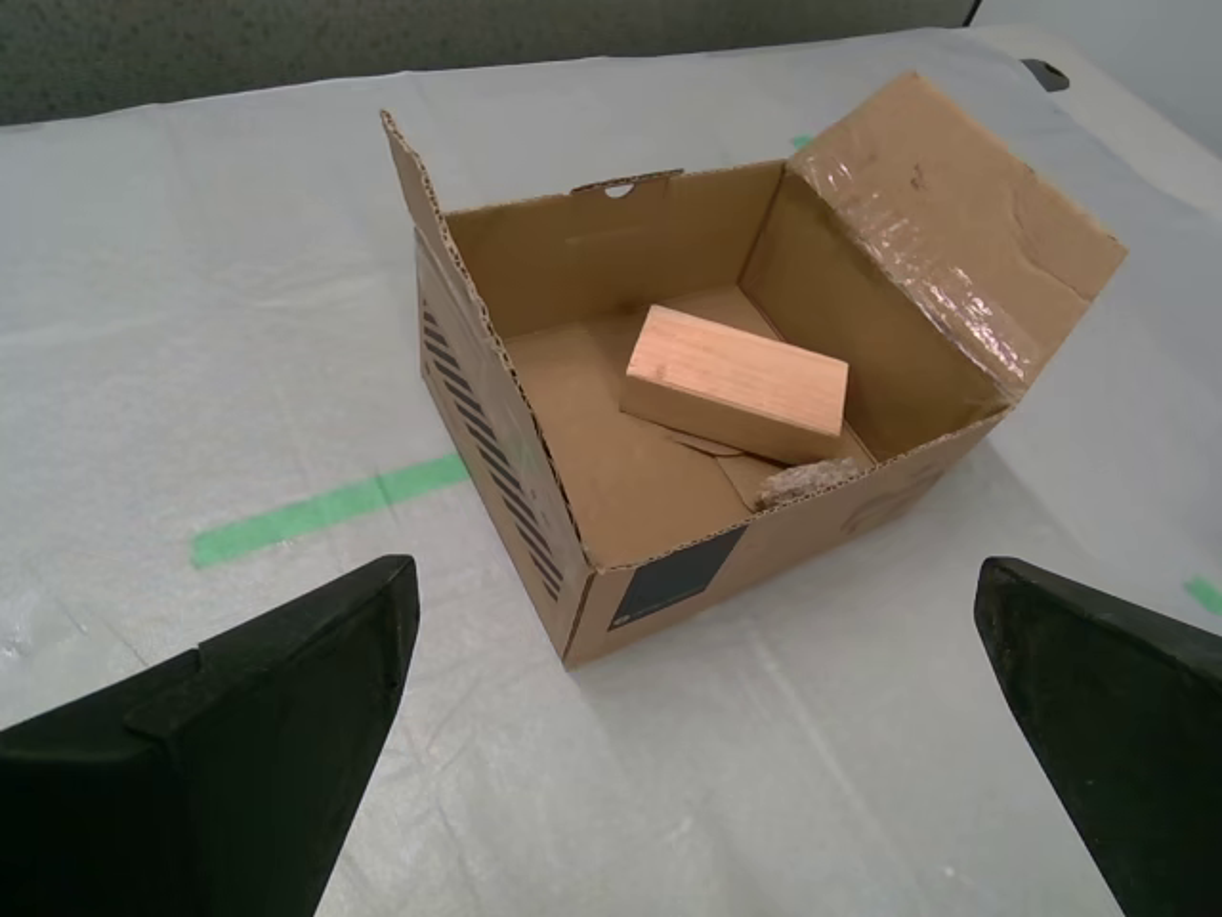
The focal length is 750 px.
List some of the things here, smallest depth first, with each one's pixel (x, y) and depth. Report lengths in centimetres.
1. green tape strip: [224, 543], 36.4 cm
2. open cardboard box: [905, 243], 39.9 cm
3. wooden block: [783, 402], 42.1 cm

